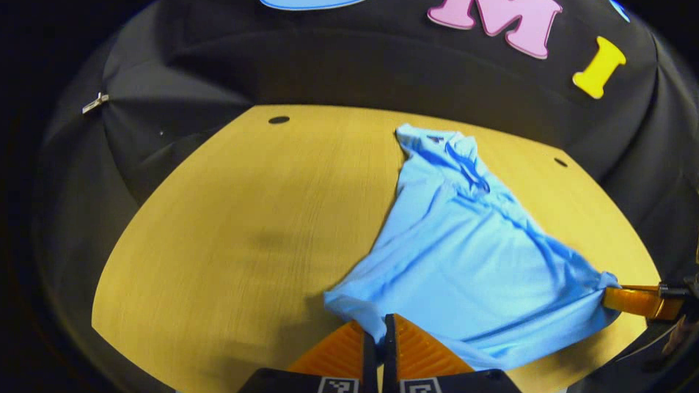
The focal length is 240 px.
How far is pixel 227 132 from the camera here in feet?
1.515

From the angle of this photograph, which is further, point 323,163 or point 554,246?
point 323,163

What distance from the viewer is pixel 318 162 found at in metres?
0.366

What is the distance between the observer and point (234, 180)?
0.321m

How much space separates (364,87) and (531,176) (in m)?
0.476

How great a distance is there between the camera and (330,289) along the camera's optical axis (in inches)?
7.75

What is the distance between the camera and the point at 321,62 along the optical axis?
0.494m

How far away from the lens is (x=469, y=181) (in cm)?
32.4

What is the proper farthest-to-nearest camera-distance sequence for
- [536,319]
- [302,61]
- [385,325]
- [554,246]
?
[302,61]
[554,246]
[536,319]
[385,325]

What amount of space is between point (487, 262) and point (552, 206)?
0.271 meters

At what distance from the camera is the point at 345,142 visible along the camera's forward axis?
1.399 ft

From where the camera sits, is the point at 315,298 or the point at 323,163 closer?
the point at 315,298

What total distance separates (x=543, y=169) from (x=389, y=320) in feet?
1.938

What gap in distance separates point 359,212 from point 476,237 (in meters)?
0.142

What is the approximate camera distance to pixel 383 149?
41.4 cm

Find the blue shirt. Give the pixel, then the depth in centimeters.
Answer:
[471, 252], 22.0 centimeters

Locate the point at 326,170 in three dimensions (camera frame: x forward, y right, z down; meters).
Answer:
(0.349, -0.035, -0.044)

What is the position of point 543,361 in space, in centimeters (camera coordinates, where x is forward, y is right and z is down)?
(10.8, 17.8, 17.8)
